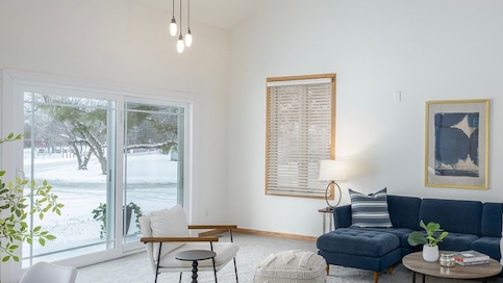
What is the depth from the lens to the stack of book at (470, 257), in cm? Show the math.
Opposite edges: (455, 260), (489, 257)
True size parallel to the image plane ≈ 29.2 cm
Size in pixels = √((489 - 455)² + (260 - 257)²) = 34 px
Focal length ≈ 510 px
Distance from the camera = focal length × true size / size in pixels = 510 × 29.2 / 34 = 438.0 cm
